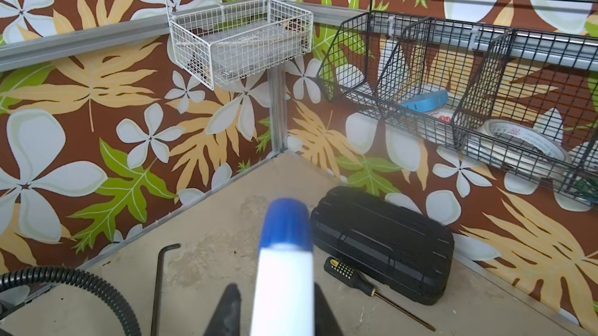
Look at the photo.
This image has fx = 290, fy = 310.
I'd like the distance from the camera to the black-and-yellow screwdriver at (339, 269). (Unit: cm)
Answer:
The black-and-yellow screwdriver at (339, 269) sits about 53.6 cm away.
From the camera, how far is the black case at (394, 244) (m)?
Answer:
Estimated at 0.521 m.
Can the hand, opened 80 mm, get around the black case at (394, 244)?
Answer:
no
